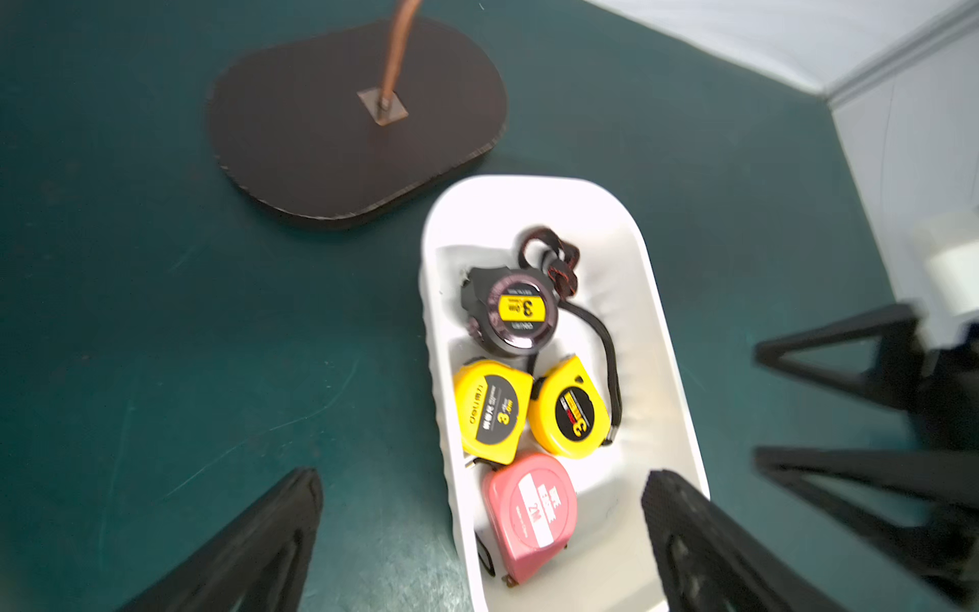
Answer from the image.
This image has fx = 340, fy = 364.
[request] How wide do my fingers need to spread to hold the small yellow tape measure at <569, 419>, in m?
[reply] 0.056 m.
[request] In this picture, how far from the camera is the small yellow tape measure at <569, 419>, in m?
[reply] 0.234 m.
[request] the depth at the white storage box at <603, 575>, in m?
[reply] 0.230 m.
